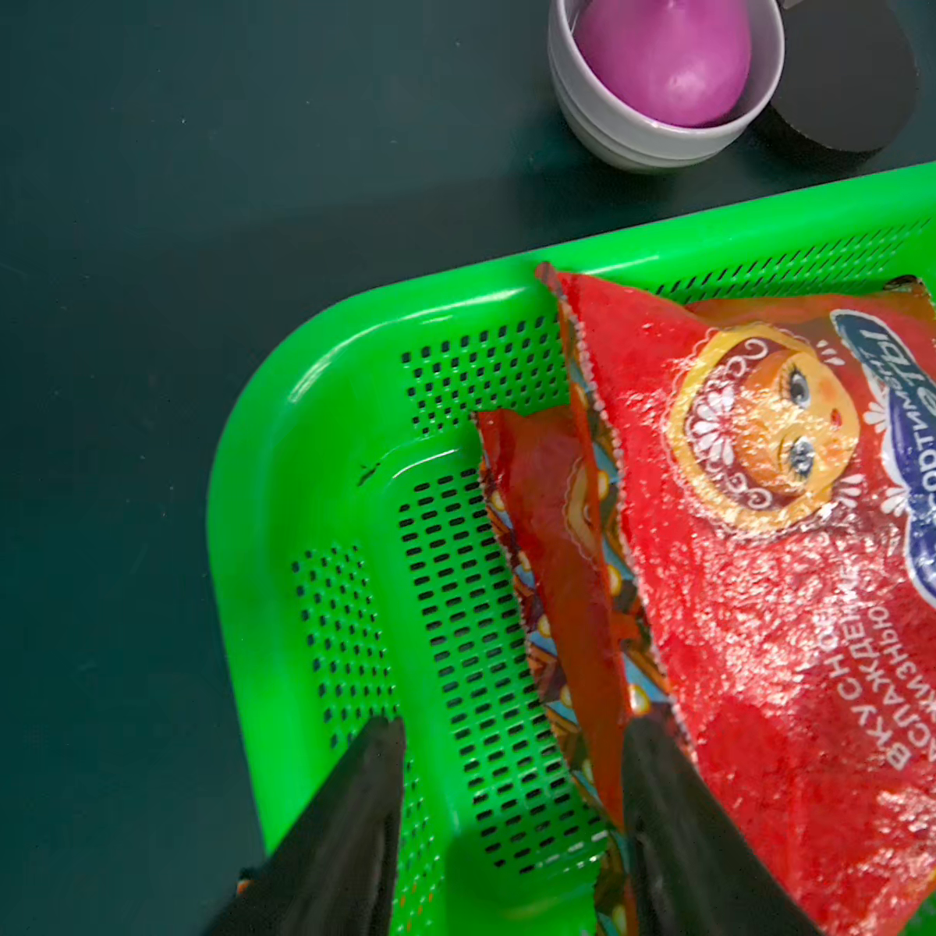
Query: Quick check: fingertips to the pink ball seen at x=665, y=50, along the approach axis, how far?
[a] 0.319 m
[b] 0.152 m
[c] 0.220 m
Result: c
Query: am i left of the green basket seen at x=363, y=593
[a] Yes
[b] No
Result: b
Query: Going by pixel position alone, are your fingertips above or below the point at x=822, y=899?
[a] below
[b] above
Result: b
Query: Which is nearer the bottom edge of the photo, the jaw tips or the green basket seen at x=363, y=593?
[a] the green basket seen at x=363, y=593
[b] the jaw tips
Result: b
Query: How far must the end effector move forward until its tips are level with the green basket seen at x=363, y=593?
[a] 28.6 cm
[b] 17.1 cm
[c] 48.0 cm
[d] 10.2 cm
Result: d
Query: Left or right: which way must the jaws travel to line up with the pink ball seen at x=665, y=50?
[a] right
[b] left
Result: a
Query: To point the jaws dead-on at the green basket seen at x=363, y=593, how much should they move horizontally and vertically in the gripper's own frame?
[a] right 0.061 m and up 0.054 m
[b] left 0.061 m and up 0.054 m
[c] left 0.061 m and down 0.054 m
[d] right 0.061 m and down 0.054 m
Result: c
